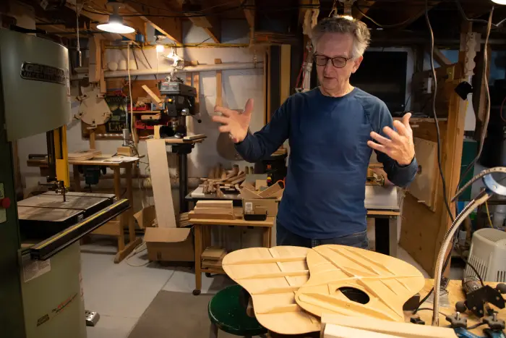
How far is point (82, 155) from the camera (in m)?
3.354
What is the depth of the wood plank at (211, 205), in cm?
273.0
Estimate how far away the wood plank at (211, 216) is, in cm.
268.2
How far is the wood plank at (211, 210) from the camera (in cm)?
268.8
